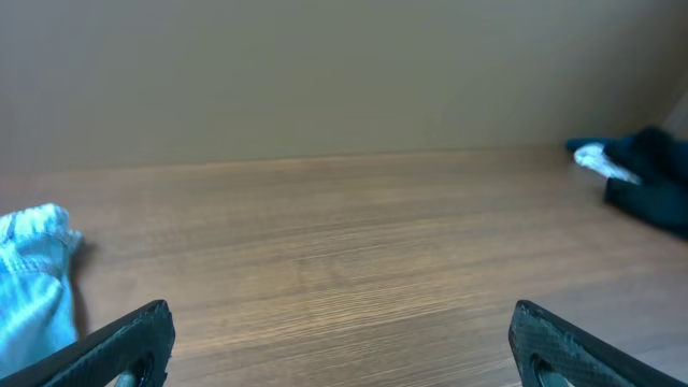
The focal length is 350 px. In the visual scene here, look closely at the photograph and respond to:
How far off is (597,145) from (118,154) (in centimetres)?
86.0

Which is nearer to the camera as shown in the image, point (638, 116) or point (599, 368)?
point (599, 368)

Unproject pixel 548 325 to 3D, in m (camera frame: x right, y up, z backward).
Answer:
(0.046, -0.030, -0.078)

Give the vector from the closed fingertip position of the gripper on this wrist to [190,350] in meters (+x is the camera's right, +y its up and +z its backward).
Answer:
(-0.123, -0.092, -0.184)

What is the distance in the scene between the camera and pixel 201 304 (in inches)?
12.69

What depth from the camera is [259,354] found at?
0.923 ft

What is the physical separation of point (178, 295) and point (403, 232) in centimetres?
26.3

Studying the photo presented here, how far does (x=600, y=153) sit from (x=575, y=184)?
12.1 cm

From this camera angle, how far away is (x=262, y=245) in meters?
0.405

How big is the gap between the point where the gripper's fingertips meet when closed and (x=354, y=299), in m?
0.254

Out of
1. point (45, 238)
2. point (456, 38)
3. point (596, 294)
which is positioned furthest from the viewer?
point (456, 38)

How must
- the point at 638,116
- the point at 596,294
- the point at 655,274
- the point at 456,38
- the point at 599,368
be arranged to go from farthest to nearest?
the point at 638,116
the point at 456,38
the point at 655,274
the point at 596,294
the point at 599,368

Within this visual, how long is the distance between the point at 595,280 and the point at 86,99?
2.274 feet

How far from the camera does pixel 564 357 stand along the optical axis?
7.3 cm

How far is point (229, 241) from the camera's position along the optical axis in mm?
407

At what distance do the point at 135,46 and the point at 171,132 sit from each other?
5.07 inches

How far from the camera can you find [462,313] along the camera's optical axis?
0.333 meters

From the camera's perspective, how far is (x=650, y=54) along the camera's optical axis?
28.00 inches

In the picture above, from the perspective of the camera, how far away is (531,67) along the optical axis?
2.143ft

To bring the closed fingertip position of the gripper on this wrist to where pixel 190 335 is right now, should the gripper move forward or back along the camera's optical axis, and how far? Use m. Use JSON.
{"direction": "forward", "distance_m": 0.196}

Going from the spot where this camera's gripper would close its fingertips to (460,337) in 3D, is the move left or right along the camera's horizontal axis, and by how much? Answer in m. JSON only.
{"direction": "right", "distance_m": 0.104}

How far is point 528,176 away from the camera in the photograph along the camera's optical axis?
619 millimetres

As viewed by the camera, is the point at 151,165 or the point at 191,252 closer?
the point at 191,252

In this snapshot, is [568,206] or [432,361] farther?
[568,206]

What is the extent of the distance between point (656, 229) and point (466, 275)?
1.086 ft

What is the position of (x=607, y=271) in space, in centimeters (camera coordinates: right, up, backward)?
(30.6, -8.9, -40.1)

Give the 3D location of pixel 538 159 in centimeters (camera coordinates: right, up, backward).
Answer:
(38.7, 7.0, -69.5)
